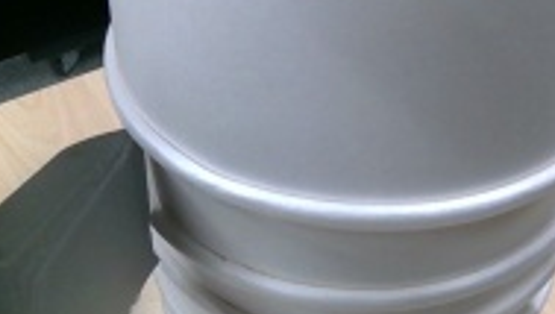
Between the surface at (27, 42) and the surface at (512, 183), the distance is 108.3 centimeters.
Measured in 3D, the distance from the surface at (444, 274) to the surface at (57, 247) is 4.3 centimeters.
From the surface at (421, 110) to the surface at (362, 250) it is 1.9 centimeters.
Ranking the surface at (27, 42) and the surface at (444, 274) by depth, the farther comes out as the surface at (27, 42).
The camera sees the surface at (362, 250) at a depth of 7.3 centimeters.
